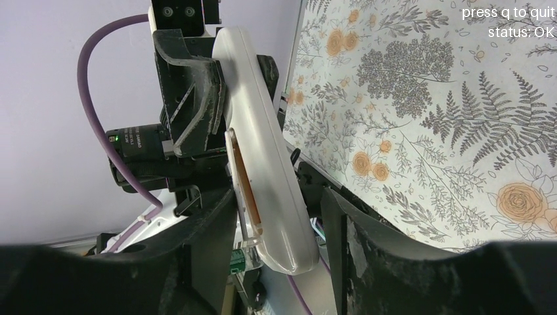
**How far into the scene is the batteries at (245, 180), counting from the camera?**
Around 5.7 inches.

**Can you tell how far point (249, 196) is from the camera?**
Around 5.6 inches.

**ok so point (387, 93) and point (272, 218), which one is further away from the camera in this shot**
My answer is point (387, 93).

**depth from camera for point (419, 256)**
2.3 inches from the camera.

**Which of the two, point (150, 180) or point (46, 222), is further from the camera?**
Point (46, 222), by depth.

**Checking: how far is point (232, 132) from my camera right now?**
5.9 inches.

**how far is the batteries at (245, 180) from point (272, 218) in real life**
Best guess: 1.0 inches.

